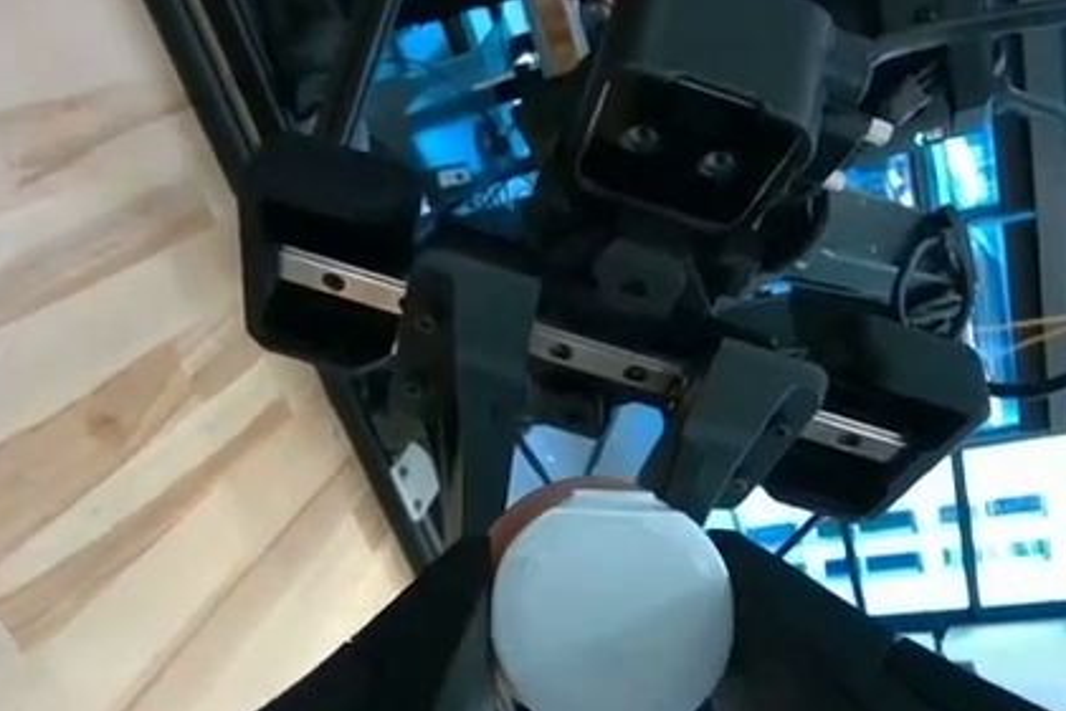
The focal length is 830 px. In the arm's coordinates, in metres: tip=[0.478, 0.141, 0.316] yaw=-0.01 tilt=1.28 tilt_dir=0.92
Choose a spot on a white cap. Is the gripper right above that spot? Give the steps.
White cap: pixel (611, 593)
Going straight down, the gripper lands: left of the image
Offset right in the image ≈ -0.016 m (measured parallel to the ground, though from here the point appears right of the landing spot)
Offset up in the image ≈ -0.007 m
Image right, in the arm's axes = (cos(yaw), sin(yaw)) = (cos(-0.01), sin(-0.01)) = (1.000, -0.010)
Image up, in the arm's axes = (-sin(yaw), cos(yaw)) = (0.010, 1.000)
Move = offset right × image right + offset up × image up = -0.016 × (1.000, -0.010) + (-0.007) × (0.010, 1.000) = (-0.016, -0.007) m
Target = tip + move = (0.478, 0.141) + (-0.016, -0.007) = (0.462, 0.134) m
Length of the move = √((-0.016)² + (-0.007)²) = 0.017 m
Lined up (within 0.02 m)? 0.017 < 0.02, so yes
